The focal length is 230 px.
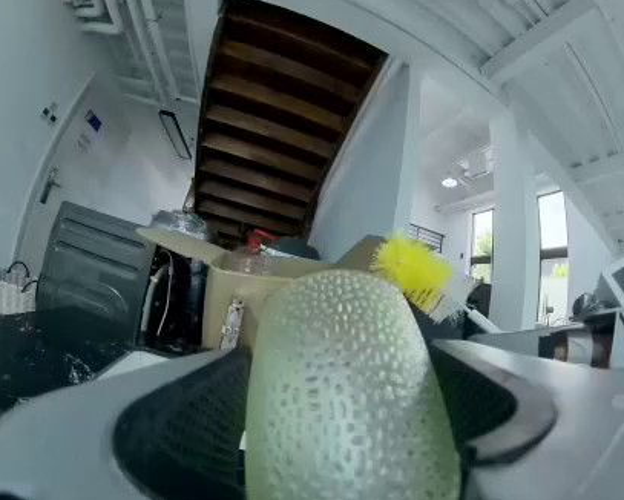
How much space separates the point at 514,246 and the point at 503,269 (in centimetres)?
16.3

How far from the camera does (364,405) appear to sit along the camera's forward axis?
77mm

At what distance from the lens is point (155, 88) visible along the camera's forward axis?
1.92 meters

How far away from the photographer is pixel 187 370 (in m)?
0.08

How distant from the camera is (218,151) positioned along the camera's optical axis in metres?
2.03

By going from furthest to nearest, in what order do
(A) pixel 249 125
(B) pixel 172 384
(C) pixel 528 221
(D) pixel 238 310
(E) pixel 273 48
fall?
(A) pixel 249 125 → (E) pixel 273 48 → (C) pixel 528 221 → (D) pixel 238 310 → (B) pixel 172 384

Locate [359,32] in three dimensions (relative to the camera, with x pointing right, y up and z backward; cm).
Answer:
(28.0, 142.8, -113.8)

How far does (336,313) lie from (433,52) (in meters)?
1.84

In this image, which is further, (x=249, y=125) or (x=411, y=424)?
(x=249, y=125)

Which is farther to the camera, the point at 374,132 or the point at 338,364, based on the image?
the point at 374,132

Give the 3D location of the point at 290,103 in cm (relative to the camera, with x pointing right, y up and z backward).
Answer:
(-20.4, 124.4, -176.2)

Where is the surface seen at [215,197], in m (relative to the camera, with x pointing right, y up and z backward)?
(-1.074, 0.573, -2.445)

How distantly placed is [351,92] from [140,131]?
2815 mm

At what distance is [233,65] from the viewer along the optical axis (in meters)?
1.52

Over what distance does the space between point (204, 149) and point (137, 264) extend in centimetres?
166.2

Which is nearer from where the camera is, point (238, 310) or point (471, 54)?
point (238, 310)

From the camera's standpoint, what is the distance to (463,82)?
3.997 ft

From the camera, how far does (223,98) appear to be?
174.7 cm

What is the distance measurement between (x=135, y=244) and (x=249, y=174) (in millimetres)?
1677

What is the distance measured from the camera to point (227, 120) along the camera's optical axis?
1.82m

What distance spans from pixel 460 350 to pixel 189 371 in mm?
114

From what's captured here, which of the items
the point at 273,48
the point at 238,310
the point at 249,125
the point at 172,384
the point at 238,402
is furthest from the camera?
the point at 249,125

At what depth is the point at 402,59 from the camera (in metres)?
1.24
